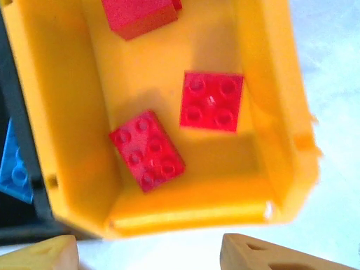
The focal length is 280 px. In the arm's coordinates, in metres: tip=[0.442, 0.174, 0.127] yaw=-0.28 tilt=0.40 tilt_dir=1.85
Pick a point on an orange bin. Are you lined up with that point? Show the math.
Orange bin: pixel (56, 117)
Going straight down, the gripper lands at: (180, 176)
Offset right in the picture ~ -0.057 m
Offset up in the picture ~ 0.044 m
Picture right, in the arm's axes = (cos(yaw), sin(yaw)) = (cos(-0.28), sin(-0.28)) = (0.961, -0.276)
Picture up, in the arm's axes = (-sin(yaw), cos(yaw)) = (0.276, 0.961)
Move = offset right * picture right + offset up * picture up = -0.057 * (0.961, -0.276) + 0.044 * (0.276, 0.961) = (-0.043, 0.058) m
Goal = tip + move = (0.442, 0.174) + (-0.043, 0.058) = (0.399, 0.232) m
Length of the move = sqrt((-0.043)**2 + 0.058**2) = 0.072 m
Lined up (within 0.02 m)? 0.072 >= 0.02, so no
